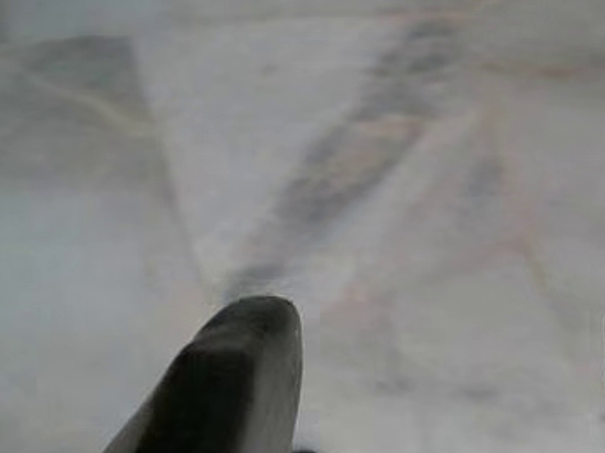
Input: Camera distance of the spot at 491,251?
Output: Roughly 25.5 inches.
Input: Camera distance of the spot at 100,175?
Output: Roughly 28.9 inches.
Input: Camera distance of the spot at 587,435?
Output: Roughly 23.6 inches.
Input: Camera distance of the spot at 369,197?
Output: Roughly 26.6 inches.
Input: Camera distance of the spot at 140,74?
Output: Roughly 29.9 inches.
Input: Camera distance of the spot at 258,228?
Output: Roughly 27.1 inches.
